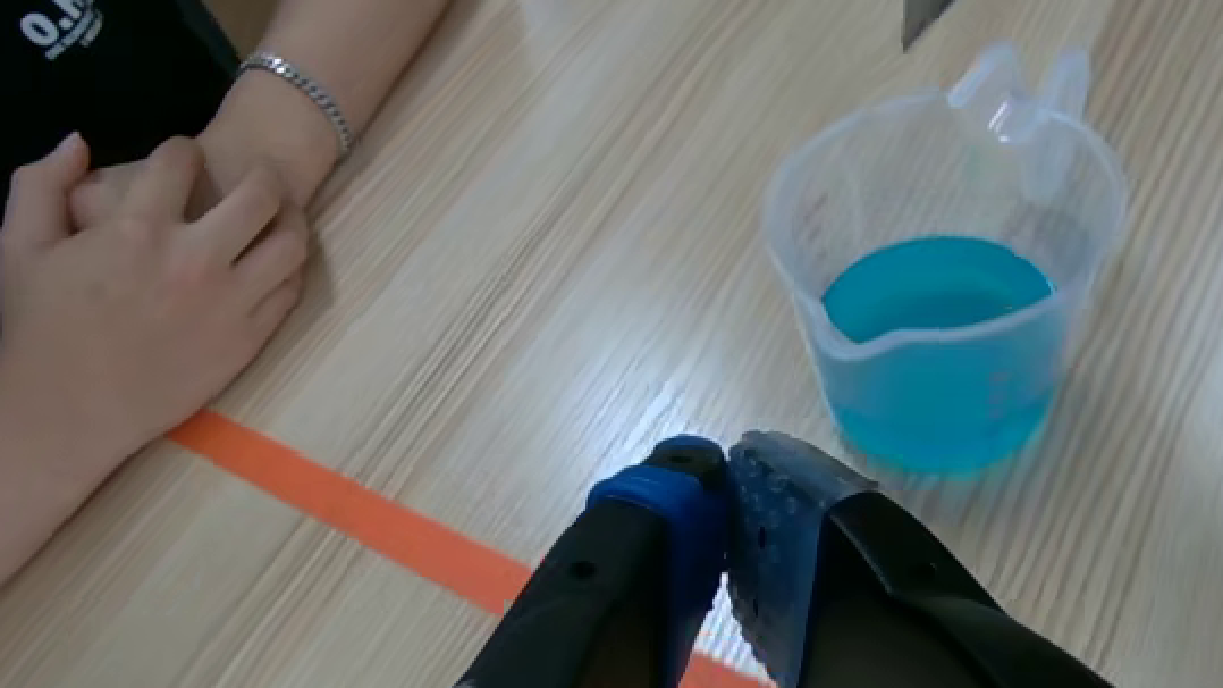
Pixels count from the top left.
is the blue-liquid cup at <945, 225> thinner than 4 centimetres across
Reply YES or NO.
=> NO
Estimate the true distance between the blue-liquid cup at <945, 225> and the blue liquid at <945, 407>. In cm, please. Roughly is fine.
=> Just about 8 centimetres.
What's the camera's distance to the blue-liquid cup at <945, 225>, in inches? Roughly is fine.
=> Maybe 12 inches.
